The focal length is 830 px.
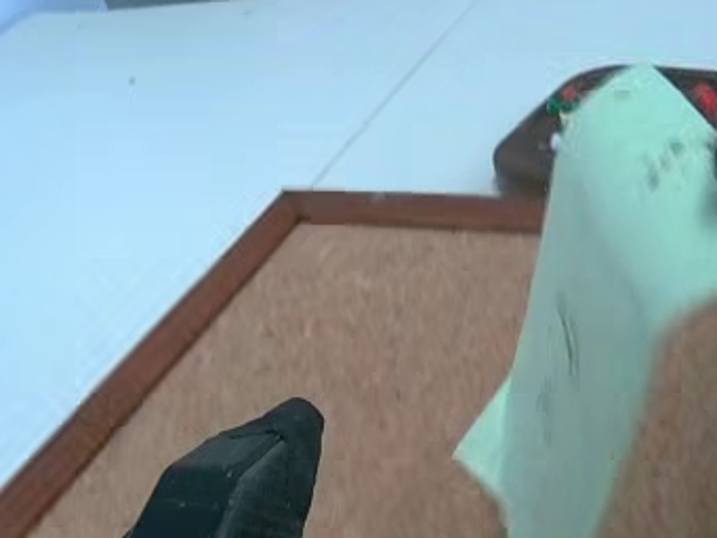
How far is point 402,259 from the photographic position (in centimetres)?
26.7

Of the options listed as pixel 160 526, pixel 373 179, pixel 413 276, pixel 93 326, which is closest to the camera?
pixel 160 526

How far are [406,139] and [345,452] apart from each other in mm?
171

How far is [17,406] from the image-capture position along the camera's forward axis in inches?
10.39

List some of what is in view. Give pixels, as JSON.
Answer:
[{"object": "green note", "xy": [617, 299]}]

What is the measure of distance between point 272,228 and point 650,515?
180mm

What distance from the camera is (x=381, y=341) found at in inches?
9.24

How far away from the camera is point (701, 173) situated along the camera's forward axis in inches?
4.28

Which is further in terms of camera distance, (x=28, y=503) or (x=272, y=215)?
(x=272, y=215)

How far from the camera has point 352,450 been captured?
20.3 centimetres

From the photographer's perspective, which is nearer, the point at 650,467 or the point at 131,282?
the point at 650,467

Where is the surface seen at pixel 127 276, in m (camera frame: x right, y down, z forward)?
(-0.081, 0.004, 0.311)

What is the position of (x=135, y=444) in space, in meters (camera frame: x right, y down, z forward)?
(-0.059, 0.048, 0.229)

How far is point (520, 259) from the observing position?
0.814ft

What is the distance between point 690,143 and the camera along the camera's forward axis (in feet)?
0.371

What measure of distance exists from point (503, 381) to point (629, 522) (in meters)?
0.054

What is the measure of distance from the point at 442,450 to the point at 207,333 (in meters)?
0.099

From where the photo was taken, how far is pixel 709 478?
16.3cm
